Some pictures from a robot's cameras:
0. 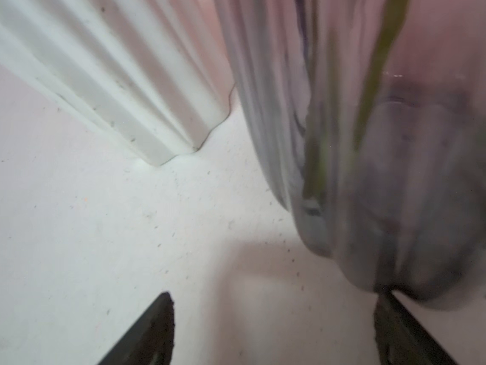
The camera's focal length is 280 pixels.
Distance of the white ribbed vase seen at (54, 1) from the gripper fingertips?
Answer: Distance is 10.9 centimetres.
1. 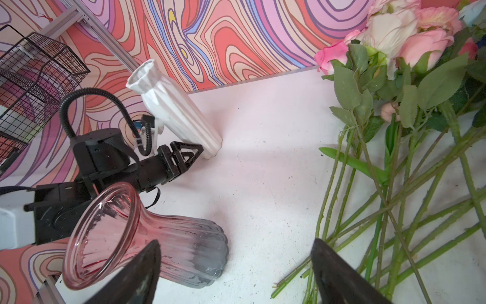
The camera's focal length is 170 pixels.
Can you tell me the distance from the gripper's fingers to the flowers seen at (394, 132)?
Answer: About 31.7 centimetres.
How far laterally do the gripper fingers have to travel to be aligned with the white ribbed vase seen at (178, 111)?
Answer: Should be 10.9 centimetres left.
